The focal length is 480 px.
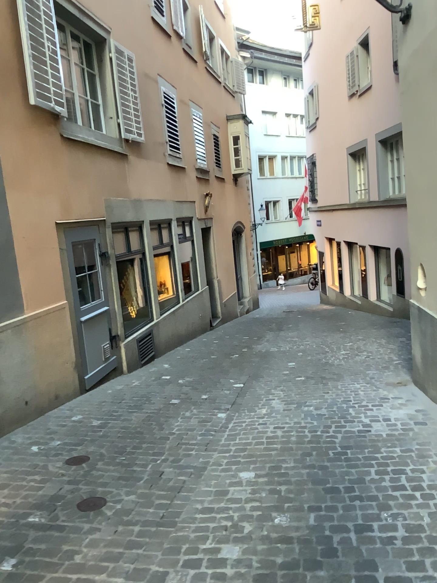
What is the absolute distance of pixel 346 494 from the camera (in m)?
2.79

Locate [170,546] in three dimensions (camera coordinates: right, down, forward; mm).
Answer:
(-236, 1319, 2439)

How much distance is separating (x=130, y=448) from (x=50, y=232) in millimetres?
2364

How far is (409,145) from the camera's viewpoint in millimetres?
4441

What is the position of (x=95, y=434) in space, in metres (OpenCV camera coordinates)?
(-1.06, 1.30, 4.18)

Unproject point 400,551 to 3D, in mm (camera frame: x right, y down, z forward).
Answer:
(839, 1219, 2215)

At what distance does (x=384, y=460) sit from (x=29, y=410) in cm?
322

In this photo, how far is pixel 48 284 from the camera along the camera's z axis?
16.1 ft

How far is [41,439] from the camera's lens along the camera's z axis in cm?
412

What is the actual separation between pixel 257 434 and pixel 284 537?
154cm

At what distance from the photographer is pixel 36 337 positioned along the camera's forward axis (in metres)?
4.75

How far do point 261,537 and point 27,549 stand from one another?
1.22 m

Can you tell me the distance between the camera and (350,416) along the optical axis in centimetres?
414

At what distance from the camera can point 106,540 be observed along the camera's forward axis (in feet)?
8.37

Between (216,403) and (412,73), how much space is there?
3.56 meters

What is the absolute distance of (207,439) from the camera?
13.0 feet

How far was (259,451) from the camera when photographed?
11.8 feet
